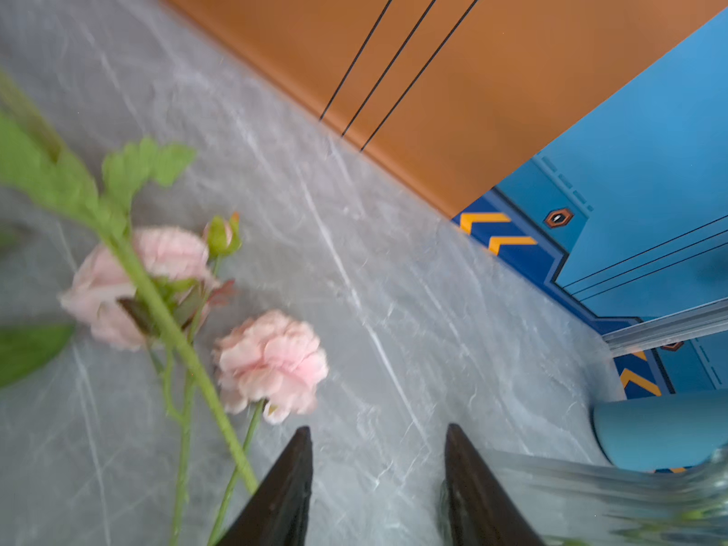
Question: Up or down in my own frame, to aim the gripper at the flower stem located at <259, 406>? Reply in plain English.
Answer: In gripper coordinates, the vertical direction toward the flower stem located at <259, 406> is down.

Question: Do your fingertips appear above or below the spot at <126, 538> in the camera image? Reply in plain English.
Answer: The fingertips appear above the spot at <126, 538> in the camera image.

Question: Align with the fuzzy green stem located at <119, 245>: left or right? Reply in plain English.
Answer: Measured against the claw, the fuzzy green stem located at <119, 245> lies left.

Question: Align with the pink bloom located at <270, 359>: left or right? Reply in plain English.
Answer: Measured against the claw, the pink bloom located at <270, 359> lies left.

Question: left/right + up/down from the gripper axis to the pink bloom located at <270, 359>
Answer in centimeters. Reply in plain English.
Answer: To center the pink bloom located at <270, 359> on the tool axis, the gripper moves 6.9 cm left and 5.2 cm down.

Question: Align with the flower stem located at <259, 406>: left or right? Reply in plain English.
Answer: Measured against the claw, the flower stem located at <259, 406> lies left.

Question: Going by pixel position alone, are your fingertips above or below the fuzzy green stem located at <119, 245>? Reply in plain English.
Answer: The fingertips appear below the fuzzy green stem located at <119, 245> in the photo.

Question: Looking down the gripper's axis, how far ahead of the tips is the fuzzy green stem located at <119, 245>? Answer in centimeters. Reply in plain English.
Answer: Along the gripper's pointing direction, the fuzzy green stem located at <119, 245> lies ahead of the fingertips by 9.7 cm.

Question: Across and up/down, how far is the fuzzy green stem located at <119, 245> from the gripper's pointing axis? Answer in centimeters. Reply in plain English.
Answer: To line the gripper up with the fuzzy green stem located at <119, 245> in its own frame, it should move 14.2 cm left and 2.2 cm up.

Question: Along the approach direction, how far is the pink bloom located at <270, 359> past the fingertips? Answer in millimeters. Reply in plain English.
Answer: For the fingertips to be even with the pink bloom located at <270, 359>, the arm must advance 93 mm.

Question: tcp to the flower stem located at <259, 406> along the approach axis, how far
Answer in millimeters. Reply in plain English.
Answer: Measured along the approach axis, the fingertips are short of the flower stem located at <259, 406> by 86 mm.

